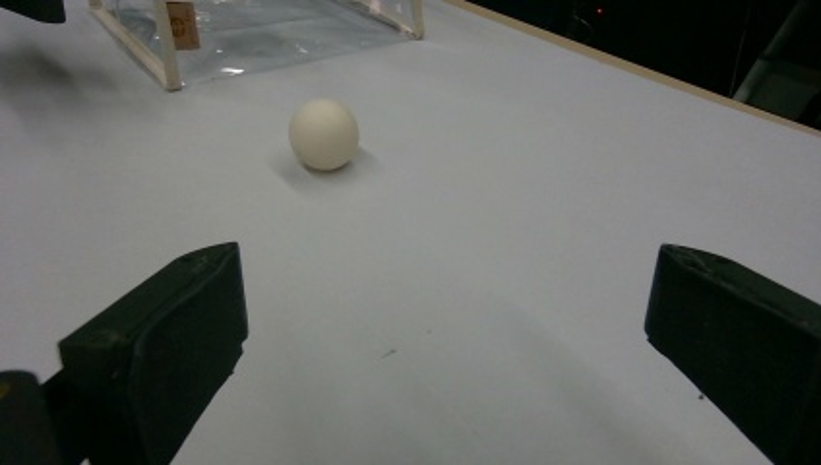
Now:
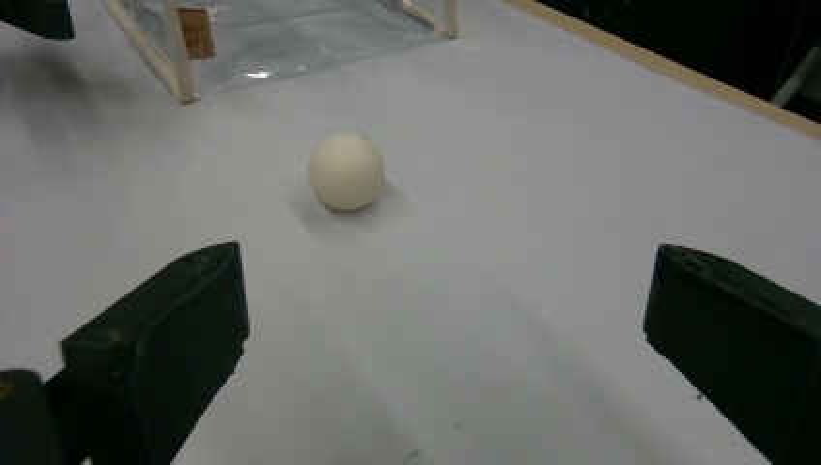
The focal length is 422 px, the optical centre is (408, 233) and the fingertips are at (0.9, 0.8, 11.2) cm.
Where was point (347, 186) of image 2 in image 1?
[326, 147]
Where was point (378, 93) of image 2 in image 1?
[353, 83]
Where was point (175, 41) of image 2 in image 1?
[163, 32]
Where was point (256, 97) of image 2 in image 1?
[239, 86]
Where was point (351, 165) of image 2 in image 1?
[329, 128]
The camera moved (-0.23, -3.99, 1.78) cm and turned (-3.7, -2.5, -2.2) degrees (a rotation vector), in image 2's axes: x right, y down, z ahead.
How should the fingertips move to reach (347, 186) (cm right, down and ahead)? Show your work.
Same point in image 1: (326, 147)
Lens distortion: small
Corrected for the turn = (326, 147) rotated by (3.7, 2.5, 2.2) degrees = (348, 116)
Parallax in y = 116 - 186 = -70 px
Pixels from centre = 116 - 233 = -117 px
Depth = (focal length * move down - pixels from centre * move ahead) / parallax = (422 * (-3.99) - (-117) * 1.78) / (-70) = (-1683.78 - (-208.26)) / (-70) = -1475.52 / (-70) = 21.1 cm
Right of the camera = (x - centre x) * depth / focal length = (347 - 408) * 21.1 / 422 = -3.1 cm
Down from the camera = (y - centre y) * depth / focal length = (186 - 233) * 21.1 / 422 = -2.4 cm
From the fingertips = (right, down, depth) - fingertips = (-3.1, -2.4, 21.1) - (0.9, 0.8, 11.2) = (-4.0, -3.2, 9.9) cm
Would closing now pinch that exact spot? no
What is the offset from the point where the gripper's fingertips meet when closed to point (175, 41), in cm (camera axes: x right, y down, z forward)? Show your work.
Same point in image 1: (163, 32)
Lens distortion: small
Corrected for the turn = (163, 32) rotated by (3.7, 2.5, 2.2) degrees = (188, -6)
Parallax in y = -6 - 41 = -47 px
Pixels from centre = -6 - 233 = -239 px
Depth = (focal length * move down - pixels from centre * move ahead) / parallax = (422 * (-3.99) - (-239) * 1.78) / (-47) = (-1683.78 - (-425.42)) / (-47) = -1258.36 / (-47) = 26.8 cm
Right of the camera: about -15.0 cm
Down from the camera: about -12.3 cm
From the fingertips = (right, down, depth) - fingertips = (-15.0, -12.3, 26.8) - (0.9, 0.8, 11.2) = (-15.9, -13.1, 15.6) cm
Would closing now pinch that exact spot? no
